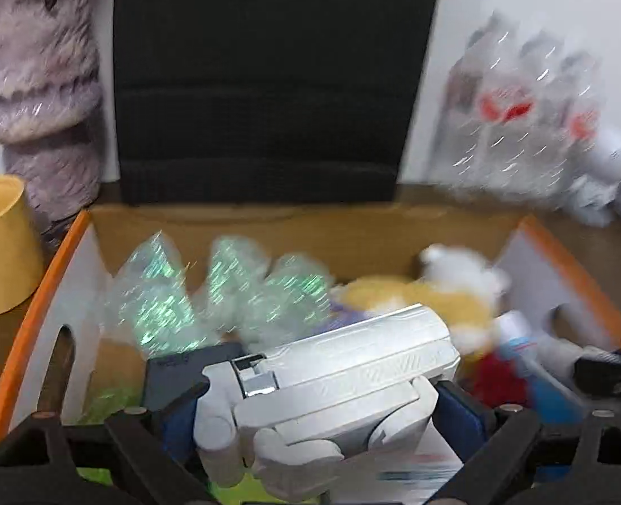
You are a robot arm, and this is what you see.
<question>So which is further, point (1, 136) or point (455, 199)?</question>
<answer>point (455, 199)</answer>
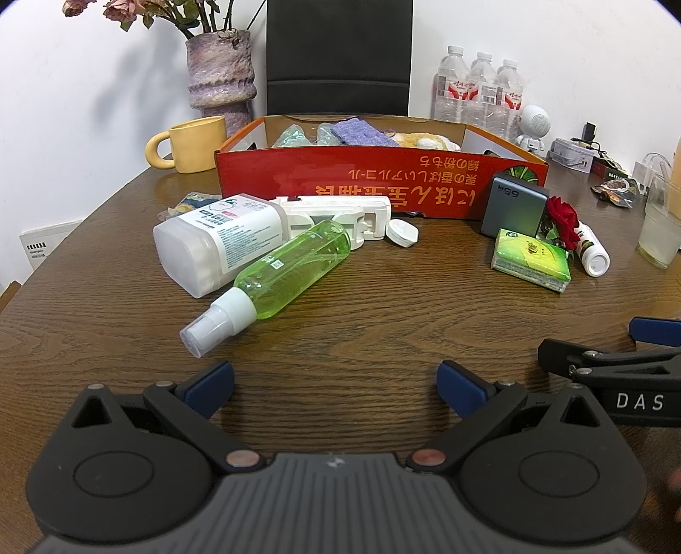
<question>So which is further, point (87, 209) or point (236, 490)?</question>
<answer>point (87, 209)</answer>
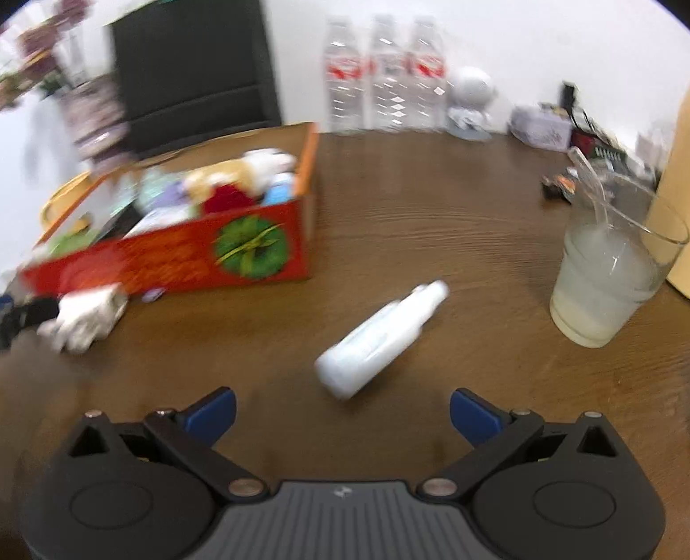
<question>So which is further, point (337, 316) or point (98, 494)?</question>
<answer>point (337, 316)</answer>
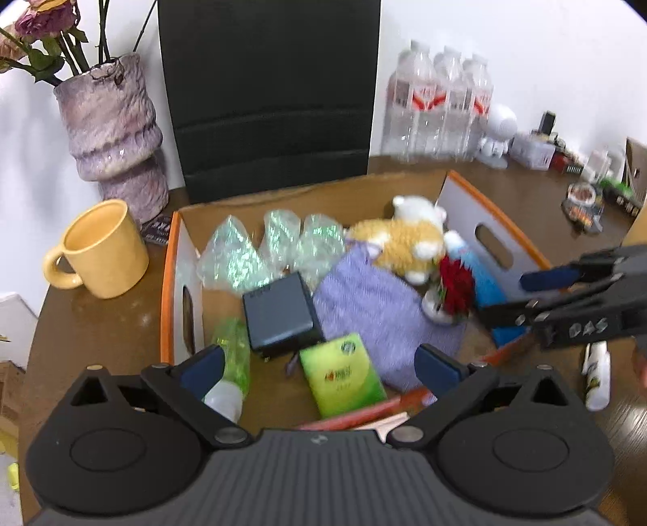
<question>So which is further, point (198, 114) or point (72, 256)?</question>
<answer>point (198, 114)</answer>
